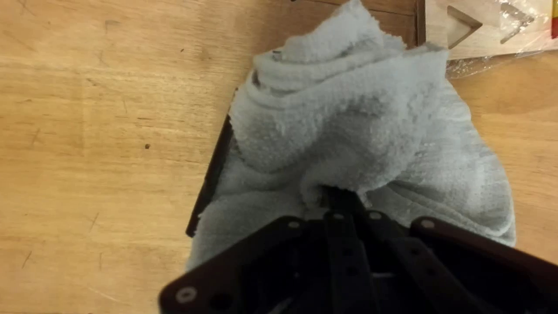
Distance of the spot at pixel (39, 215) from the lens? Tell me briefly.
The spot at pixel (39, 215) has a depth from the camera of 281 millimetres.
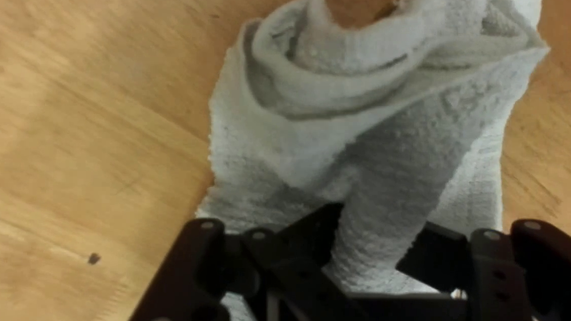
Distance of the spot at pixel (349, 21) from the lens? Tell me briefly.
The spot at pixel (349, 21) has a depth from the camera of 155 millimetres.
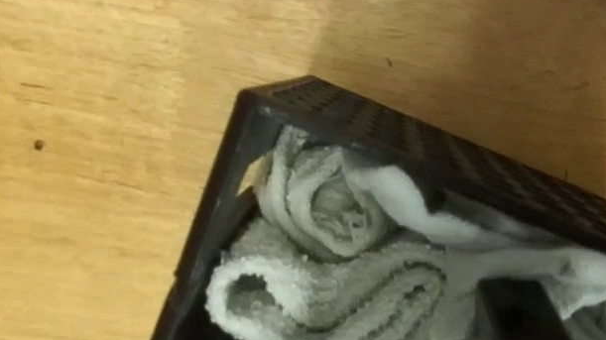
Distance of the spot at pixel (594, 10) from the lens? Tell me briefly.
The spot at pixel (594, 10) has a depth from the camera of 280 millimetres.
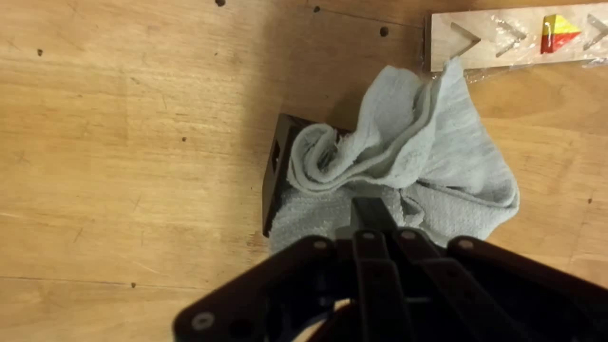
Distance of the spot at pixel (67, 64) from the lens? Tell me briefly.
The spot at pixel (67, 64) has a depth from the camera of 319 millimetres.
